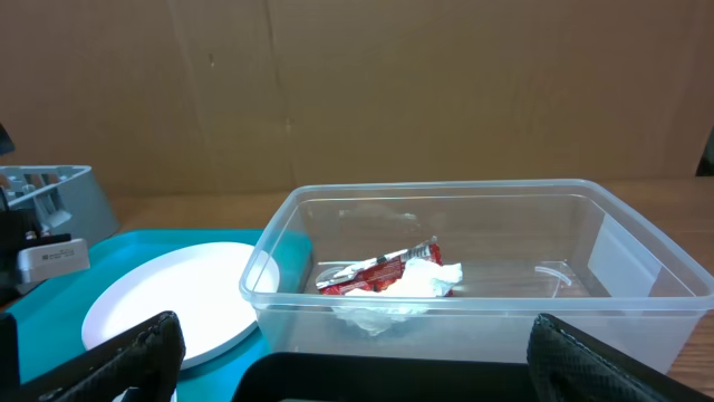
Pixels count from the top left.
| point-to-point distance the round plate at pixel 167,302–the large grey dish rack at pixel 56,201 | 237 mm |
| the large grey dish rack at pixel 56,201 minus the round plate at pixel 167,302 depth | 86 mm |
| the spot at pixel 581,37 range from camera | 507 mm |
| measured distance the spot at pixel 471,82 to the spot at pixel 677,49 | 282 mm |
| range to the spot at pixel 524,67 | 531 mm |
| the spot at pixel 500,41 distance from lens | 518 mm |
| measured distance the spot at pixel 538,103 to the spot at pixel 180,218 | 596 mm |
